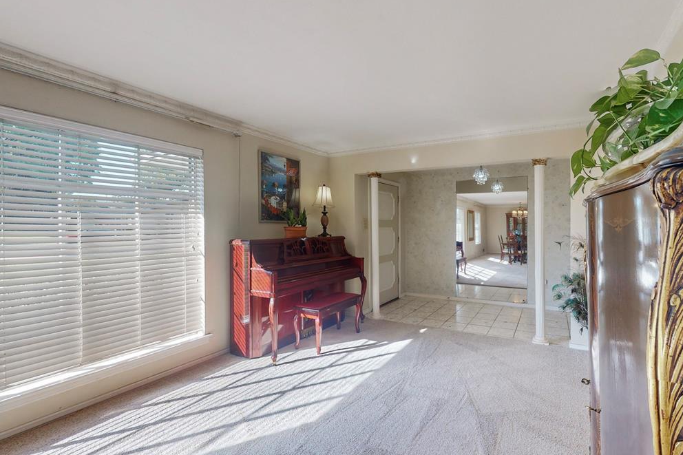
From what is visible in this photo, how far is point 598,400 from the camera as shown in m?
0.96

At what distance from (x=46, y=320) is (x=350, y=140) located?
3.34 m

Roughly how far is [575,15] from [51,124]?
322 cm

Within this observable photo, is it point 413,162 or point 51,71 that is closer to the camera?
point 51,71

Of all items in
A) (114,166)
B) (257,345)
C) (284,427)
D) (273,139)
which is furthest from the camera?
(273,139)

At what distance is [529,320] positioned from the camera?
4.45m

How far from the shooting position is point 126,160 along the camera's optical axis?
8.53 feet

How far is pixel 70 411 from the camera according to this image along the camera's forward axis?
228cm

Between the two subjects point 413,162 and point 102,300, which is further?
point 413,162

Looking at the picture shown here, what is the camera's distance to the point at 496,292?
19.2 feet

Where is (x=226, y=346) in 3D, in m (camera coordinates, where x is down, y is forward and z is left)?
(1.23, 3.37, 1.18)

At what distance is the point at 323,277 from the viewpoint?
3.57m

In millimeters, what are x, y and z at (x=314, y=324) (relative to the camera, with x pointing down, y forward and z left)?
(1190, 4009, 334)

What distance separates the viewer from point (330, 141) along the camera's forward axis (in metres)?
4.21

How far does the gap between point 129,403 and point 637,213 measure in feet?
10.1

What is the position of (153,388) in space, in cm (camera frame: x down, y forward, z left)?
(129, 262, 151)

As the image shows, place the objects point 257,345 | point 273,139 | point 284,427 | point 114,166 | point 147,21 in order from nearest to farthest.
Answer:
1. point 147,21
2. point 284,427
3. point 114,166
4. point 257,345
5. point 273,139

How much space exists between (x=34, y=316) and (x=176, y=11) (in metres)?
2.08

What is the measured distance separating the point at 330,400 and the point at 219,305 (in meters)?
1.52

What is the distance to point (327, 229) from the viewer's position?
186 inches

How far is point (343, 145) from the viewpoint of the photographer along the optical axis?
4.44 meters

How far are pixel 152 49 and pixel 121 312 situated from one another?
6.31 feet
